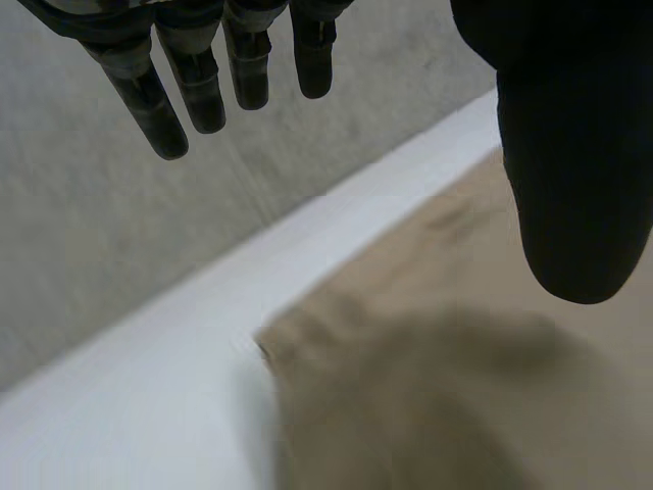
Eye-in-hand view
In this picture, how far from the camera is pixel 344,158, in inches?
Pixel 344,158 sits about 27.9 in away.
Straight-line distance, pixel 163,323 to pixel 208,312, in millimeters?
Roughly 78 mm in a straight line.
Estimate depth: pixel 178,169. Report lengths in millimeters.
The camera is 596 mm from pixel 178,169.
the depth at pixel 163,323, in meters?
Its depth is about 0.508 m.
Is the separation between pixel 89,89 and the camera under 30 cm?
no
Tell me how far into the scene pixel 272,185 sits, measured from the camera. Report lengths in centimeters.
I'd say 66.2 cm.
